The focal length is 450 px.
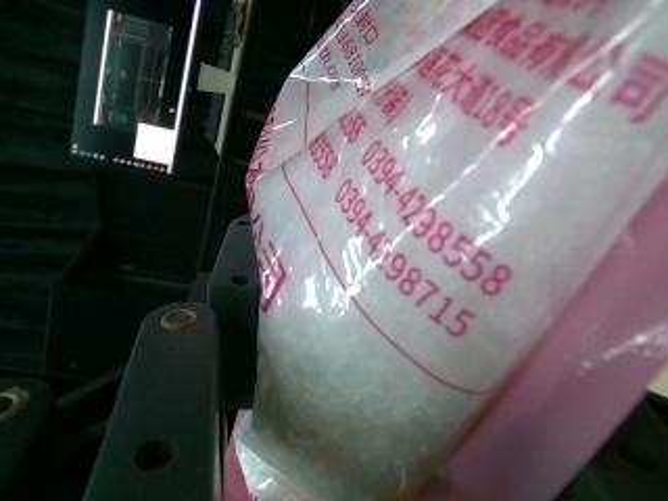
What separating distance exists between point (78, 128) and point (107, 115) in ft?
0.432

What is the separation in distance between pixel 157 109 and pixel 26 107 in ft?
2.238

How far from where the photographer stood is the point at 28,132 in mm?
1945

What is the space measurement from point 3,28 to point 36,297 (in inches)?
48.24

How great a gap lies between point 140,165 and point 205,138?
293 mm

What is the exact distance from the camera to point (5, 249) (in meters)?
2.068

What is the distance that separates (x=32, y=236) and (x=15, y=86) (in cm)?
68.1

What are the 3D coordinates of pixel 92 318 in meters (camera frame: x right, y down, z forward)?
(-0.915, 0.258, 1.657)

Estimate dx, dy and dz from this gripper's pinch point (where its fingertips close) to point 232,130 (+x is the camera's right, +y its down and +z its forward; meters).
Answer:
(-0.290, -0.341, 1.154)

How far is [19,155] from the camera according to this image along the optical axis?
1967 mm

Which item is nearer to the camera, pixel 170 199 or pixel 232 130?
pixel 232 130

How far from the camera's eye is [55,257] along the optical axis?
2.106 m

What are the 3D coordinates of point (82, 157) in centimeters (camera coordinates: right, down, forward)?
(-104.1, -38.4, 180.4)

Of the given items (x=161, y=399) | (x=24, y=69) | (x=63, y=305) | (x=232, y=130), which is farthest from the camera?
(x=24, y=69)

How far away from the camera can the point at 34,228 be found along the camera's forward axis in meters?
2.058

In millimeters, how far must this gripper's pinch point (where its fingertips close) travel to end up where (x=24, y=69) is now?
2360

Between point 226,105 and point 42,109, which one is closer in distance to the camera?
point 226,105

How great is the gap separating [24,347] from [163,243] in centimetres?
99.4

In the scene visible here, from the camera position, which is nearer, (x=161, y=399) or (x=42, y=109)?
(x=161, y=399)

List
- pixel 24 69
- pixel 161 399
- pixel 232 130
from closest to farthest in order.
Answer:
pixel 161 399, pixel 232 130, pixel 24 69

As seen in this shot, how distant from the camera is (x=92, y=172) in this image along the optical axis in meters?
1.868

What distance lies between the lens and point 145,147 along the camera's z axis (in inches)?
71.07

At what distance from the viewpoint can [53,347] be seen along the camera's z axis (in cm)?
164.4

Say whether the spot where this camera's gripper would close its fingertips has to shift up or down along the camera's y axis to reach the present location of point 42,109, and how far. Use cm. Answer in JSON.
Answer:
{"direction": "up", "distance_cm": 63.1}

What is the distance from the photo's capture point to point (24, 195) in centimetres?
201.4

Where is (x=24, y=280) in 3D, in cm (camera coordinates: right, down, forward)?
(-152.1, 14.9, 211.7)

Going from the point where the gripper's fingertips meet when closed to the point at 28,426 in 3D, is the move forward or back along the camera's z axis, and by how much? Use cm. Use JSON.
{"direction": "back", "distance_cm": 5.8}
